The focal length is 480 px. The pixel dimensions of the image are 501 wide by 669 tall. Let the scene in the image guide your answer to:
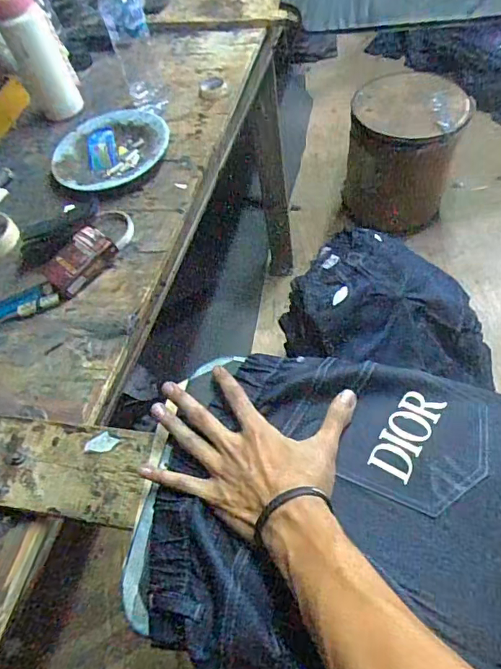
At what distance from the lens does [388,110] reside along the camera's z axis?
1495mm

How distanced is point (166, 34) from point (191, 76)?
0.578 feet

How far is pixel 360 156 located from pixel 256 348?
0.788 metres

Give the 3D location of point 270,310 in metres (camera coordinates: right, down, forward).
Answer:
(0.066, -0.081, 1.596)

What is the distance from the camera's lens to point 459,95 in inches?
58.62

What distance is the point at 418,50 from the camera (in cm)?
213.1

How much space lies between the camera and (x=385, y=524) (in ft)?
1.306

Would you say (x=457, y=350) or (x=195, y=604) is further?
(x=457, y=350)

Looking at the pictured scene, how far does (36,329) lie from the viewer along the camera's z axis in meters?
0.624

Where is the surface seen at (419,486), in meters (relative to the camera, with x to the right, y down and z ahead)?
(0.143, 0.129, 0.406)

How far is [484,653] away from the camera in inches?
13.49

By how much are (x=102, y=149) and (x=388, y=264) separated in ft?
2.093

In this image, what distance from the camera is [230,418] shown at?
45.6 cm

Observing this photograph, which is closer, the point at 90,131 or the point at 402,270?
the point at 90,131

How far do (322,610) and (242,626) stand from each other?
0.309 feet

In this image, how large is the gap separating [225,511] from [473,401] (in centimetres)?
24.4

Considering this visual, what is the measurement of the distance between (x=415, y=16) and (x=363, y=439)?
82.3 centimetres

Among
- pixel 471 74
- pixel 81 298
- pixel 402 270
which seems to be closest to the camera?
pixel 81 298

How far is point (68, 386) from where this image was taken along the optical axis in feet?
1.857

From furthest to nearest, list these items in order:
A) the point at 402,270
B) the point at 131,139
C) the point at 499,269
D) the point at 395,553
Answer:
the point at 499,269
the point at 402,270
the point at 131,139
the point at 395,553

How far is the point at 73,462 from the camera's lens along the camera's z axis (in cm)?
48.1

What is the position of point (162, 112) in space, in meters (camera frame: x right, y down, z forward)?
(-0.158, -0.399, 0.862)

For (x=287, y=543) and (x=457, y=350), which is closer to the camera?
(x=287, y=543)
